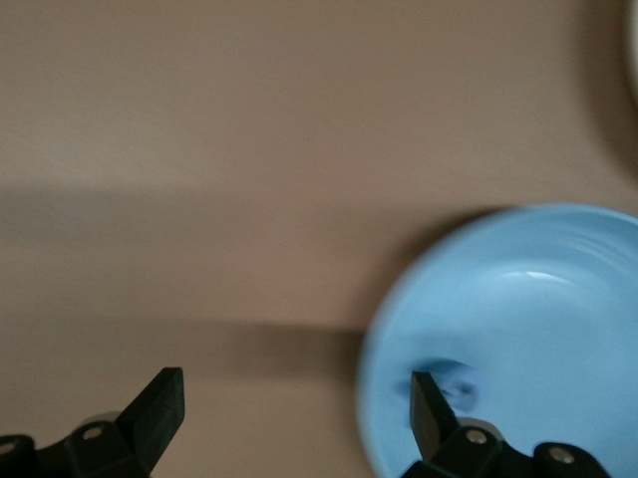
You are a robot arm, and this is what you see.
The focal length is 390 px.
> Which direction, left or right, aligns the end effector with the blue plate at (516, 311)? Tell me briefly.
right
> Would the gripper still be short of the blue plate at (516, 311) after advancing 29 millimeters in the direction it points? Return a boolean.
True
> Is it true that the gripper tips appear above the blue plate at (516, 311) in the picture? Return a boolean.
False.
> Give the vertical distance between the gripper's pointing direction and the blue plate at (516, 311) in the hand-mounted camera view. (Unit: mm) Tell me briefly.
Should be 18 millimeters up.
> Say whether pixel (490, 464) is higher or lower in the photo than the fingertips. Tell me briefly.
Pixel (490, 464) is lower in the photo.
